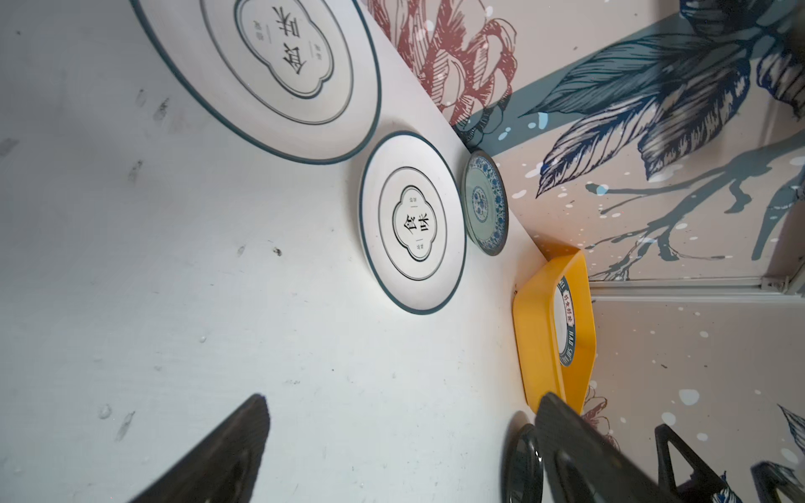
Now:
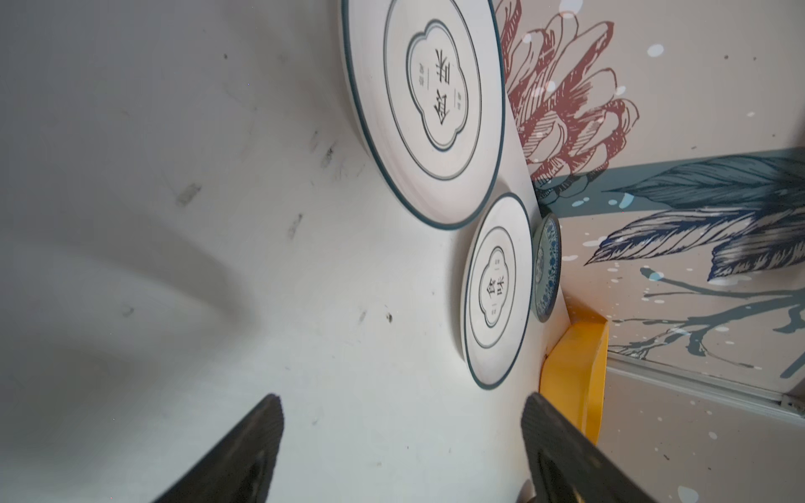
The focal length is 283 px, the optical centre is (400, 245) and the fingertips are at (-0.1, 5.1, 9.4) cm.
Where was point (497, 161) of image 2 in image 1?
[378, 99]
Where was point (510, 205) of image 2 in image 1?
[410, 143]
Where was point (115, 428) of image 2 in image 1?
out of view
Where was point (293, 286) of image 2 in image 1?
[146, 223]
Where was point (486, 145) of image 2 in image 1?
[362, 88]
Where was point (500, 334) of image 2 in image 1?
[435, 267]
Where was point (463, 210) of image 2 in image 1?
[341, 147]
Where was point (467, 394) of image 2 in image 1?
[399, 322]
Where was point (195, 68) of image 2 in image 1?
out of view
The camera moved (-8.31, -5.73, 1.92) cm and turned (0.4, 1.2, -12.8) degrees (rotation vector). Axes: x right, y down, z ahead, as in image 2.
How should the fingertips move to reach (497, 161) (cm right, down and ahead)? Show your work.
Same point in image 1: (378, 99)
Lens distortion: small
Corrected for the turn = (378, 99) rotated by (-0.4, -1.2, 12.8) degrees = (405, 99)
Shift in x = 405 - 497 = -92 px
Pixels from centre = 405 - 400 = 5 px
Depth = (focal length * move right - pixels from centre * move ahead) / shift = (283 * (-8.31) - 5 * 1.92) / (-92) = (-2351.73 - 9.6) / (-92) = -2361.33 / (-92) = 25.7 cm
Right of the camera ≈ 8.8 cm
Down from the camera ≈ -7.1 cm
From the fingertips = (right, down, depth) - fingertips = (8.8, -7.1, 25.7) - (-0.1, 5.1, 9.4) = (8.9, -12.2, 16.3) cm
Would the fingertips close on that exact spot? no
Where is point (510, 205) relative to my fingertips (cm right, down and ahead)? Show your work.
Same point in image 1: (410, 143)
Lens distortion: small
Corrected for the turn = (410, 143) rotated by (-0.4, -1.2, 12.8) degrees = (426, 149)
Shift in x = 426 - 510 = -84 px
Pixels from centre = 426 - 400 = 26 px
Depth = (focal length * move right - pixels from centre * move ahead) / shift = (283 * (-8.31) - 26 * 1.92) / (-84) = (-2351.73 - 49.92) / (-84) = -2401.65 / (-84) = 28.6 cm
Right of the camera ≈ 11.0 cm
Down from the camera ≈ -3.8 cm
From the fingertips = (right, down, depth) - fingertips = (11.0, -3.8, 28.6) - (-0.1, 5.1, 9.4) = (11.1, -8.9, 19.2) cm
Would the fingertips close on that exact spot? no
